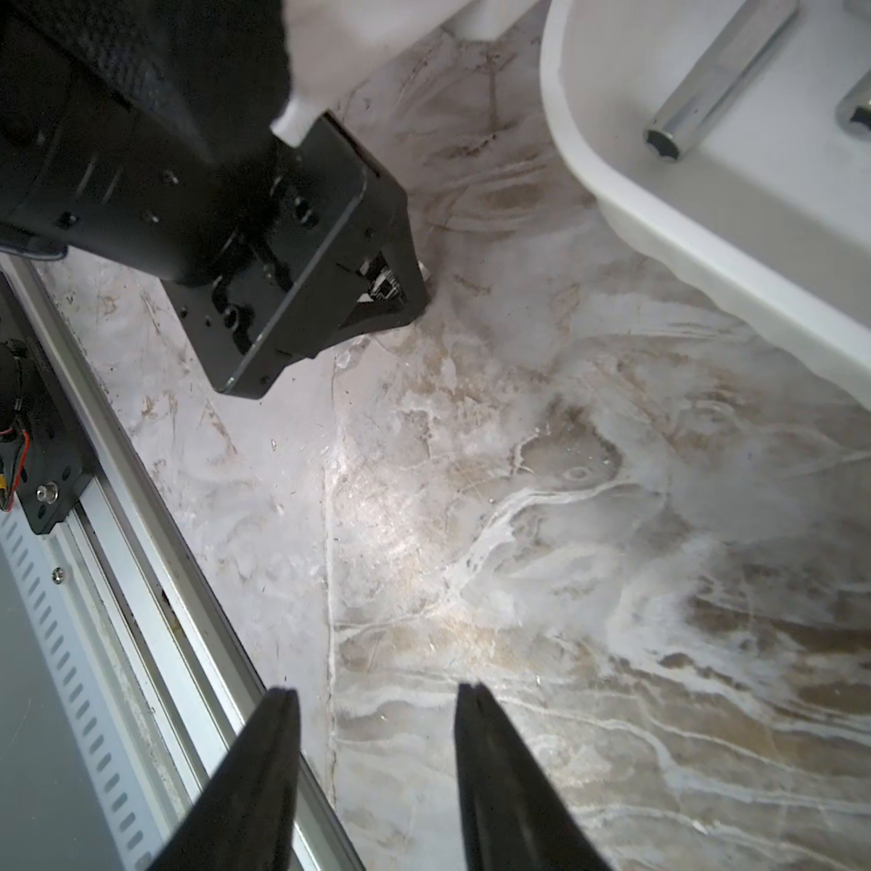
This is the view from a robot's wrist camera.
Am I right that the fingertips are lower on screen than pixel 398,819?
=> No.
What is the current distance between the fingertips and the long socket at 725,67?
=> The fingertips are 20.8 cm from the long socket at 725,67.
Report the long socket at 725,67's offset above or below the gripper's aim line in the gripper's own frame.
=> The up/down move of the end effector in its own frame that lines it up with the long socket at 725,67 is 11.6 cm up.
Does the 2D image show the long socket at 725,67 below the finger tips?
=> No.
